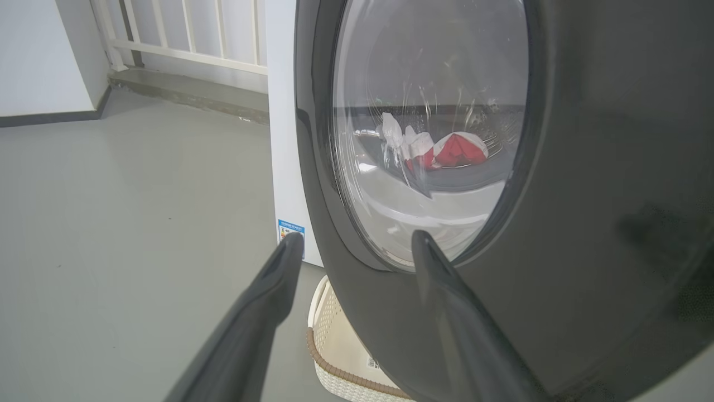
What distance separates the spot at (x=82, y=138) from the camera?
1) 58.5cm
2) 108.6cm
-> 2
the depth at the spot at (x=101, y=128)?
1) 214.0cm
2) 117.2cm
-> 2
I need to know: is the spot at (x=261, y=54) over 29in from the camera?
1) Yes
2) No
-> 1
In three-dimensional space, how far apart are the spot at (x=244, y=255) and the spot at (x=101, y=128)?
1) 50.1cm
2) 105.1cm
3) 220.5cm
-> 2
